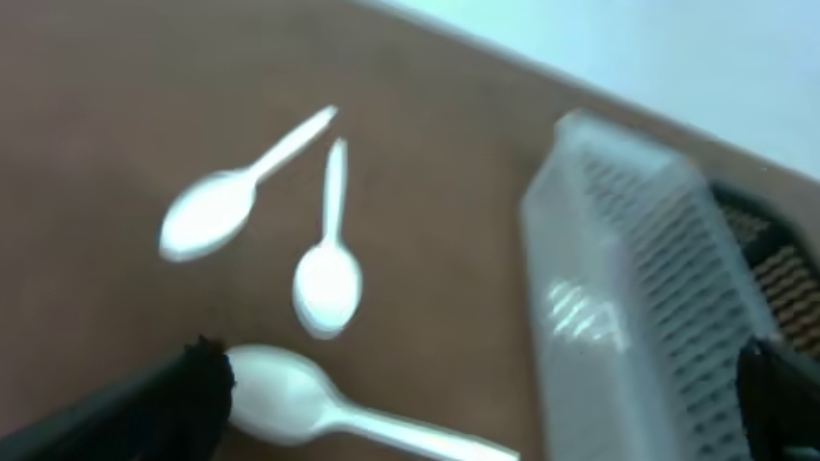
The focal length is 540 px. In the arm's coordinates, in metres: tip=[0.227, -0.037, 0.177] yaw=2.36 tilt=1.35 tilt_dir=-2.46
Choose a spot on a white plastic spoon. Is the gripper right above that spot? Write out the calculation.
White plastic spoon: at (291, 406)
Spot straight below the gripper: below the picture
Gap right in the picture ~ -0.004 m
Gap up in the picture ~ 0.076 m
Picture right, in the arm's axes = (cos(yaw), sin(yaw)) = (cos(2.36), sin(2.36)) = (-0.710, 0.704)
Picture up, in the arm's axes = (-sin(yaw), cos(yaw)) = (-0.704, -0.710)
Move = gap right * picture right + gap up * picture up = -0.004 * (-0.710, 0.704) + 0.076 * (-0.704, -0.710) = (-0.051, -0.057) m
New position = tip + move = (0.227, -0.037) + (-0.051, -0.057) = (0.176, -0.094) m
Distance to move = sqrt((-0.051)**2 + (-0.057)**2) = 0.076 m
Lined up (within 0.02 m)? 0.076 >= 0.02, so no
